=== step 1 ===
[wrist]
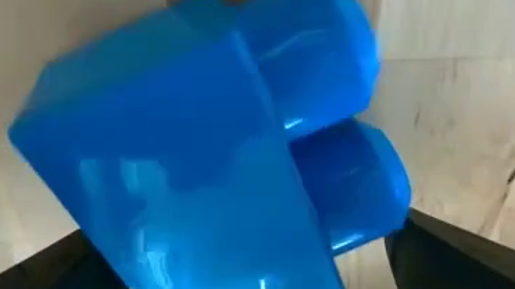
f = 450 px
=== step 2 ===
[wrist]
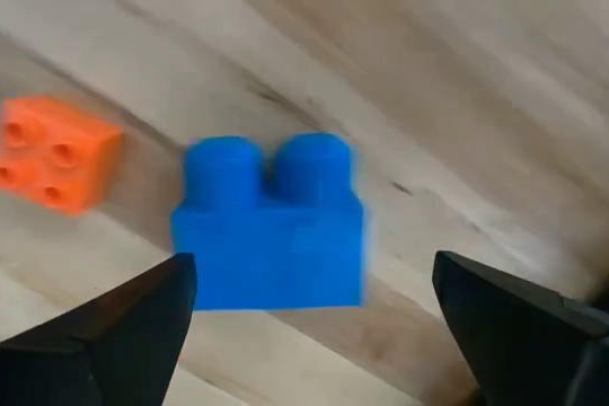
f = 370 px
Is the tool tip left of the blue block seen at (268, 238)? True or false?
false
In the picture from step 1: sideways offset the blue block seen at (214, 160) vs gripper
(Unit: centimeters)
left: 1.2
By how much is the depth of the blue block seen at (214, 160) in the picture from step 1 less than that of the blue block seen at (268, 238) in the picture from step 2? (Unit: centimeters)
5.4
